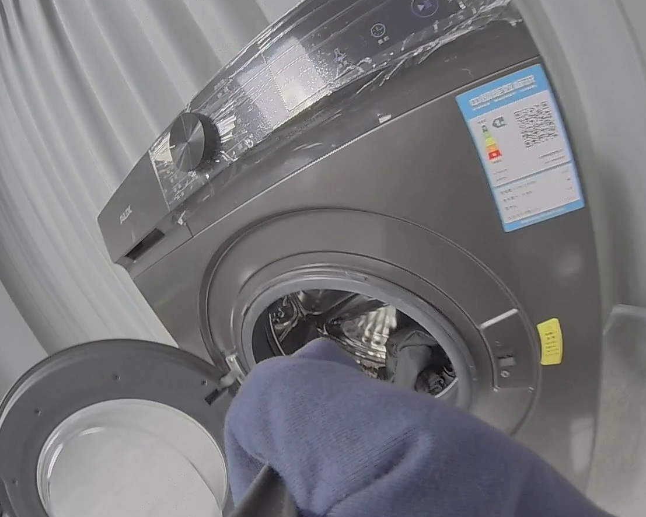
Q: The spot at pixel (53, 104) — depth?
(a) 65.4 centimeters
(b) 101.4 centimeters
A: b
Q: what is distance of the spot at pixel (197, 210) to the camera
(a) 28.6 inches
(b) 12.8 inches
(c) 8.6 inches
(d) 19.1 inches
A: b
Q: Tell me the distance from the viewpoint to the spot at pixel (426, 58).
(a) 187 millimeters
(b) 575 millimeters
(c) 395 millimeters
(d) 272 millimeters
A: a
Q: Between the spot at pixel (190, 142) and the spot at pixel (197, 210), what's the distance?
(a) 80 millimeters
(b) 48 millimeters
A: a
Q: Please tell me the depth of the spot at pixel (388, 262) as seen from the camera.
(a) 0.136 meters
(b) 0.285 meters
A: b
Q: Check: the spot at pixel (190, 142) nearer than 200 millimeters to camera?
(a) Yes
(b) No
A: b
